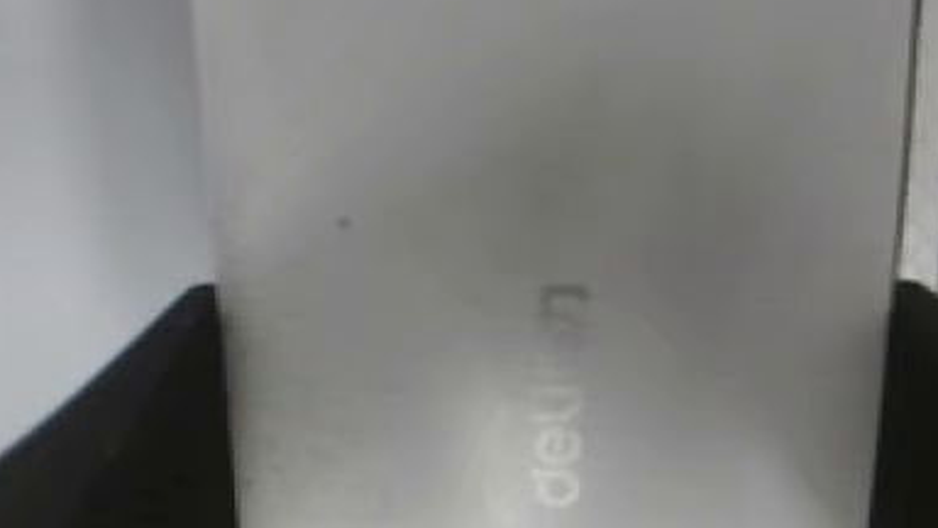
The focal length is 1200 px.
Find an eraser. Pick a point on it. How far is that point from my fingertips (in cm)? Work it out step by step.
Where the fingertips would meet: at (553, 362), depth ≈ 12.1 cm
Eraser: at (548, 59), depth ≈ 10.0 cm
Forward = object depth − fingertip depth = 10.0 − 12.1 = -2.1 cm
Right of the fingertips ≈ 0.0 cm
Down from the fingertips ≈ -3.0 cm
Straight-line distance = √(forward² + right² + down²) = √((-2.1)² + 0.0² + (-3.0)²) = 3.7 cm
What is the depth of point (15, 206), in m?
0.151
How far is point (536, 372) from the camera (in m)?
0.106
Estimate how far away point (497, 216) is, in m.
0.103
